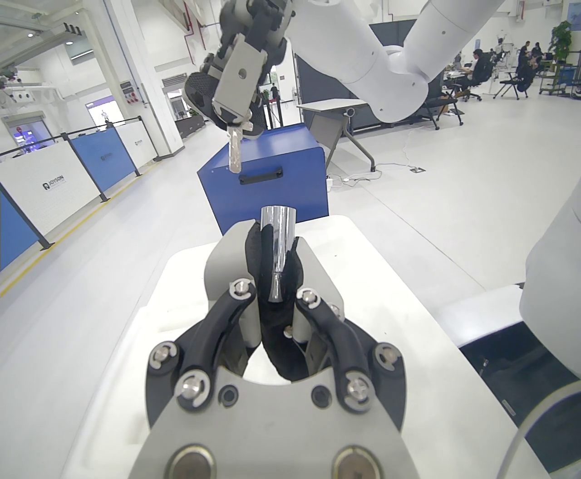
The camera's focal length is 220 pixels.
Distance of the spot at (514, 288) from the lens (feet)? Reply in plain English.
2.2 ft, roughly.
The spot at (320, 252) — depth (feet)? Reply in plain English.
About 1.9 ft from the camera.
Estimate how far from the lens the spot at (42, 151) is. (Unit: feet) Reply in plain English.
The spot at (42, 151) sits about 9.2 ft away.
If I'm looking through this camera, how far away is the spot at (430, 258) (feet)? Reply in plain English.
Around 4.3 ft.
